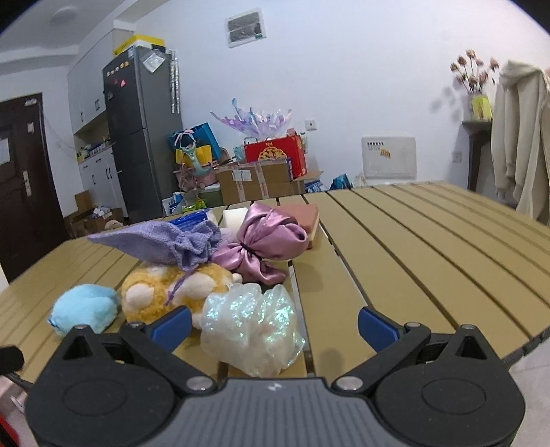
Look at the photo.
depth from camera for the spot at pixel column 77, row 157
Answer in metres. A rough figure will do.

Around 2.6 m.

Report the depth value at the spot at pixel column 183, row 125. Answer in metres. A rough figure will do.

Its depth is about 2.2 m.

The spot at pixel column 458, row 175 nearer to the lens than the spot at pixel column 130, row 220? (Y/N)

Y

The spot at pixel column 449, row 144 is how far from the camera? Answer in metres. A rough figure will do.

Somewhere near 1.5 m.

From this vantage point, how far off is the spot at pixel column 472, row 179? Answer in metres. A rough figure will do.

It's about 1.5 m away.

